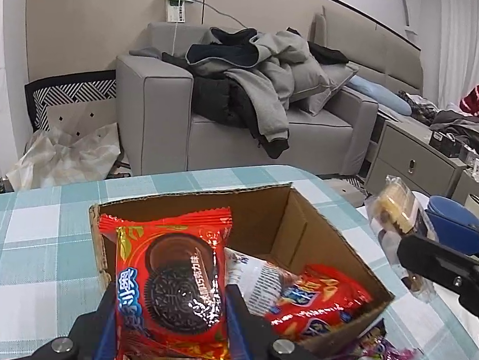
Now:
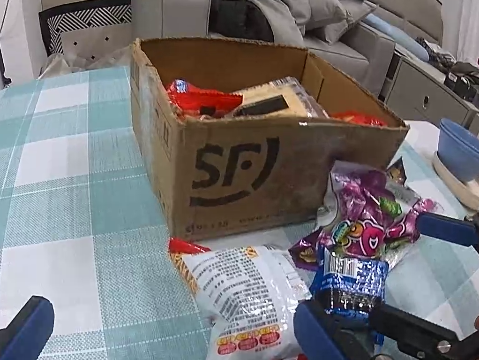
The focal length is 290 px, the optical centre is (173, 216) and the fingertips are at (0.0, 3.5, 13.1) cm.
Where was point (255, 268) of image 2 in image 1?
out of view
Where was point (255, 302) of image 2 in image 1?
out of view
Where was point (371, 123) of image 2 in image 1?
[354, 298]
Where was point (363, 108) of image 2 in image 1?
[347, 265]
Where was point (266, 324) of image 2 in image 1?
out of view
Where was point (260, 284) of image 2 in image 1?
out of view
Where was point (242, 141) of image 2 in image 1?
out of view
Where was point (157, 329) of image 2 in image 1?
out of view
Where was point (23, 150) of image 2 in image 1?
out of view
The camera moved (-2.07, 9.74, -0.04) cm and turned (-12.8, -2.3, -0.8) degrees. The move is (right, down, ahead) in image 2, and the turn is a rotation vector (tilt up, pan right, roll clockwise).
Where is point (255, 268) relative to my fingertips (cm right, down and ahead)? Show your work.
Same point in image 1: out of view, so can't triangulate
Estimated depth: about 15.5 cm
Right of the camera: about 4.6 cm
Down from the camera: about 2.9 cm
Offset = (right, down, depth) - fingertips = (4.6, 2.9, 15.5) - (0.0, 3.5, 13.1) = (4.6, -0.6, 2.4) cm
Would the fingertips close on that exact spot? no
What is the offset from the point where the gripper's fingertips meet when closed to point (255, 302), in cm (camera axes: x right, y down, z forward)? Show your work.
Same point in image 1: out of view, so can't triangulate
Estimated depth: about 14.1 cm
Right of the camera: about 4.2 cm
Down from the camera: about 4.4 cm
Offset = (right, down, depth) - fingertips = (4.2, 4.4, 14.1) - (0.0, 3.5, 13.1) = (4.2, 0.9, 1.0) cm
Would the fingertips close on that exact spot? maybe
